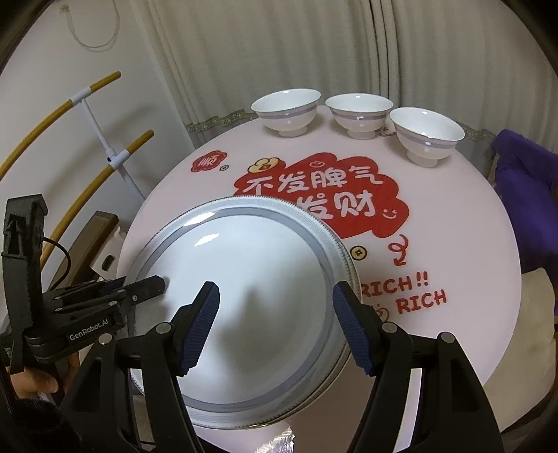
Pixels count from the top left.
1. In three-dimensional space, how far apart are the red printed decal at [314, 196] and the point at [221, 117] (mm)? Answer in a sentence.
The segment joining the red printed decal at [314, 196] and the point at [221, 117] has a length of 1385 mm.
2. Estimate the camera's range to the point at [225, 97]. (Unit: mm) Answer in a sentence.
Seen from the camera, the point at [225, 97] lies at a depth of 1208 mm.
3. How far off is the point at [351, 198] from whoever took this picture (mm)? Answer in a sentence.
As far as I can tell, the point at [351, 198] is 235 mm from the camera.
